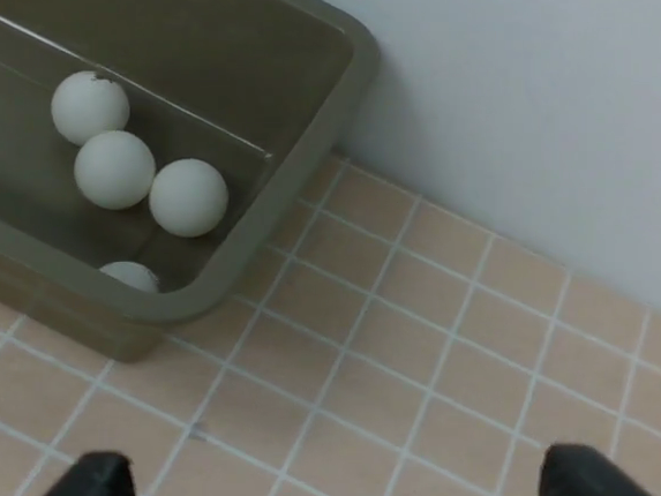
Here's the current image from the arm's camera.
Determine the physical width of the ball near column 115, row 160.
Looks like 4.0 cm.

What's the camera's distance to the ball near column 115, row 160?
Estimated at 53.2 cm.

